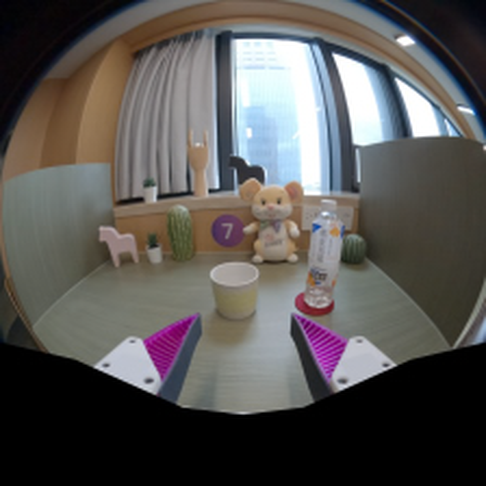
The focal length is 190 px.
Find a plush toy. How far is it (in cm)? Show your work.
Location: (272, 207)
Endpoints: (271, 187), (271, 259)
Size in pixels = 259 - 187 = 72 px
True size ≈ 21.5 cm
Distance from the camera = focal length * true size / size in pixels = 190 * 21.5 / 72 = 56.7 cm
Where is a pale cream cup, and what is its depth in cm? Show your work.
Location: (239, 289)
Endpoints: (213, 290), (257, 290)
Size in pixels = 257 - 213 = 44 px
True size ≈ 7.8 cm
Distance from the camera = focal length * true size / size in pixels = 190 * 7.8 / 44 = 33.7 cm
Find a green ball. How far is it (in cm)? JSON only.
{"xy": [352, 250], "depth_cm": 53.1}
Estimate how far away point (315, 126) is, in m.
1.092
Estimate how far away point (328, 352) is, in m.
0.087
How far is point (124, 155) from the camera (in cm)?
80.2
